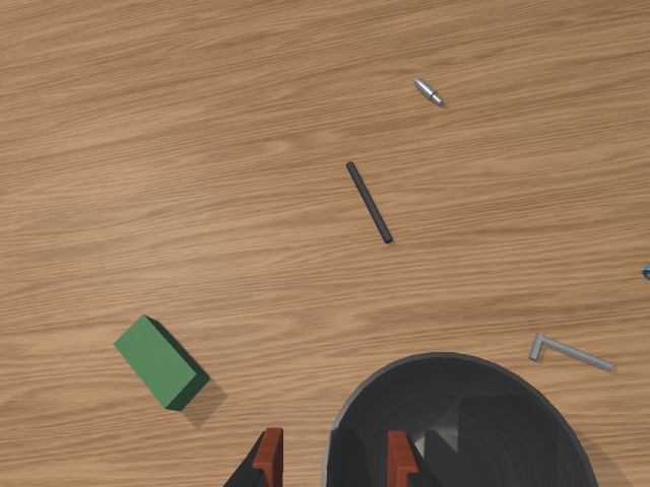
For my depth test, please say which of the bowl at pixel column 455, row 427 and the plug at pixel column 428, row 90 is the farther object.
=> the plug
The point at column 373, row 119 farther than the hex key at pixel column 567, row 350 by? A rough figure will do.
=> 12 cm
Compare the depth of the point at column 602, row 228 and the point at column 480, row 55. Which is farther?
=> the point at column 480, row 55
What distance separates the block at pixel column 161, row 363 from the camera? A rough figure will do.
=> 29 cm
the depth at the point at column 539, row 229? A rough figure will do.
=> 30 cm
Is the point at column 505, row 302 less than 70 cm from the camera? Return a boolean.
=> true
